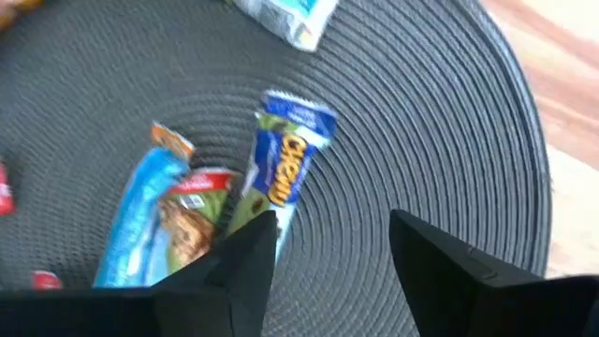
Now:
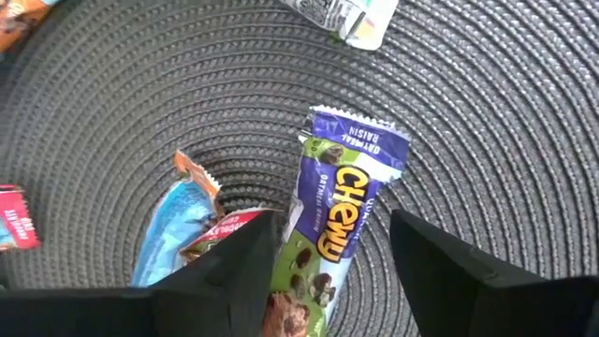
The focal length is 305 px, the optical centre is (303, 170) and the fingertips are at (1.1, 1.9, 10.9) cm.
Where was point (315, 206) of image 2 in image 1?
[267, 166]
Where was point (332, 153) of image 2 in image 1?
[280, 125]
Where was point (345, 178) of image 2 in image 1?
[289, 143]
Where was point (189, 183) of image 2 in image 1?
[165, 150]
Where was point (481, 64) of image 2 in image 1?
[388, 67]
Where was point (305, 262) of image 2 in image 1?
[258, 209]
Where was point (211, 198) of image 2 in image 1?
[184, 160]
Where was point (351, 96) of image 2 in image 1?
[296, 86]
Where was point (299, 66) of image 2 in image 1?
[256, 62]
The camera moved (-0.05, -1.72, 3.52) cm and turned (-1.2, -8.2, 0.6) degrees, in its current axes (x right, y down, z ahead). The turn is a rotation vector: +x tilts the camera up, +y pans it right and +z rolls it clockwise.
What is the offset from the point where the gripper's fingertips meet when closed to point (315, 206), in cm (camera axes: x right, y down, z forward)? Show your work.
Match in image 1: (267, 166)
Lens distortion: small
With the camera's turn undone = (267, 166) rotated by (1.2, 8.2, -0.6) degrees = (311, 160)
Shift in y = 160 − 206 = -46 px
Pixels from centre = 160 − 170 = -10 px
Depth = (focal length × move down − pixels from centre × move ahead) ÷ shift = (305 × (-1.72) − (-10) × 3.52) ÷ (-46) = (-524.6 − (-35.2)) ÷ (-46) = -489.4 ÷ (-46) = 10.6 cm
Right of the camera = (x − centre x) × depth ÷ focal length = (315 − 303) × 10.6 ÷ 305 = 0.4 cm
Down from the camera = (y − centre y) × depth ÷ focal length = (206 − 170) × 10.6 ÷ 305 = 1.3 cm
From the fingertips = (right, down, depth) − fingertips = (0.4, 1.3, 10.6) − (1.1, 1.9, 10.9) = (-0.7, -0.6, -0.3) cm
If I closed now, would that point be between the fingertips? yes
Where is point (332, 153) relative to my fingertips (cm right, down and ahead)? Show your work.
Match in image 1: (280, 125)
Lens distortion: small
With the camera's turn undone = (280, 125) rotated by (1.2, 8.2, -0.6) degrees = (323, 118)
Shift in y = 118 − 153 = -35 px
Pixels from centre = 118 − 170 = -52 px
Depth = (focal length × move down − pixels from centre × move ahead) ÷ shift = (305 × (-1.72) − (-52) × 3.52) ÷ (-35) = (-524.6 − (-183.04)) ÷ (-35) = -341.56 ÷ (-35) = 9.8 cm
Right of the camera = (x − centre x) × depth ÷ focal length = (332 − 303) × 9.8 ÷ 305 = 0.9 cm
Down from the camera = (y − centre y) × depth ÷ focal length = (153 − 170) × 9.8 ÷ 305 = -0.5 cm
From the fingertips = (right, down, depth) − fingertips = (0.9, -0.5, 9.8) − (1.1, 1.9, 10.9) = (-0.2, -2.4, -1.1) cm
If I closed now, would that point be between the fingertips? no
